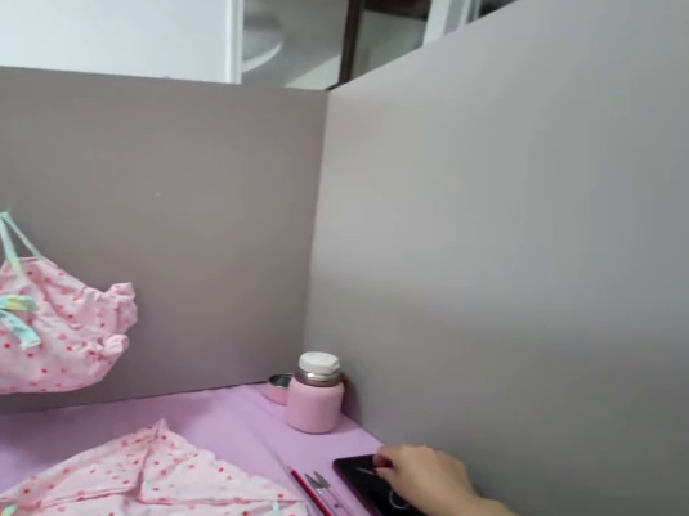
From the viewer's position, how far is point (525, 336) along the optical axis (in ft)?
1.822

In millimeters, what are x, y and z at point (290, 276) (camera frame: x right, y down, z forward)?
(-88, 37, 691)

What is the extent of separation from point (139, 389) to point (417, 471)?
447mm

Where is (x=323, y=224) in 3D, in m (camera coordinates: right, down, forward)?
(-0.038, -0.068, 0.687)

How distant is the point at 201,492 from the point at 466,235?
52.7 cm

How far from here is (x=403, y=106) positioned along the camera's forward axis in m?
0.611

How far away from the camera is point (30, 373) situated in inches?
13.75

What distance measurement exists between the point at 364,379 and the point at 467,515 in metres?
0.298

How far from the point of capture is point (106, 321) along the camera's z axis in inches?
18.02

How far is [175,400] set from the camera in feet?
1.927

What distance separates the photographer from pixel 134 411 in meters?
0.534

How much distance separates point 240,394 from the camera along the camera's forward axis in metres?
0.636

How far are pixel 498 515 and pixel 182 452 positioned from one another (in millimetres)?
343

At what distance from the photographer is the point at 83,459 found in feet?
1.243

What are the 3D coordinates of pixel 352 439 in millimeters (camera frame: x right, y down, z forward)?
(22, 344, 556)

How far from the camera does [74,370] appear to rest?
0.375 meters
